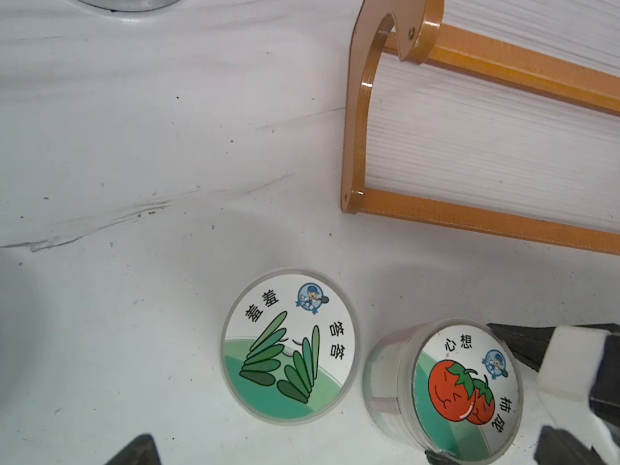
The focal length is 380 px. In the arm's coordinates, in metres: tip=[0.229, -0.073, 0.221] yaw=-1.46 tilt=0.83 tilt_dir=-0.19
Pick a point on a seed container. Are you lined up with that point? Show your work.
Seed container: at (466, 390)
Where the gripper would land if lowered vertically: (273, 403)
Offset right in the image ≈ 0.116 m
Offset up in the image ≈ 0.004 m
Image right, in the arm's axes = (cos(yaw), sin(yaw)) = (cos(-1.46), sin(-1.46)) = (0.111, -0.994)
Image up, in the arm's axes = (-sin(yaw), cos(yaw)) = (0.994, 0.111)
Move = offset right × image right + offset up × image up = 0.116 × (0.111, -0.994) + 0.004 × (0.994, 0.111) = (0.017, -0.115) m
New position = tip + move = (0.229, -0.073) + (0.017, -0.115) = (0.246, -0.188) m
Distance to move = √(0.017² + (-0.115)²) = 0.116 m
Lined up (within 0.02 m)? 0.116 ≥ 0.02, so no
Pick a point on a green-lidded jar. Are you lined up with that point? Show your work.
Green-lidded jar: at (290, 346)
Where the gripper would land if lowered vertically: (273, 403)
Offset right in the image ≈ 0.007 m
Offset up in the image ≈ 0.027 m
Image right, in the arm's axes = (cos(yaw), sin(yaw)) = (cos(-1.46), sin(-1.46)) = (0.111, -0.994)
Image up, in the arm's axes = (-sin(yaw), cos(yaw)) = (0.994, 0.111)
Move = offset right × image right + offset up × image up = 0.007 × (0.111, -0.994) + 0.027 × (0.994, 0.111) = (0.028, -0.004) m
New position = tip + move = (0.229, -0.073) + (0.028, -0.004) = (0.257, -0.077) m
Distance to move = √(0.028² + (-0.004)²) = 0.028 m
Lined up (within 0.02 m)? 0.028 ≥ 0.02, so no
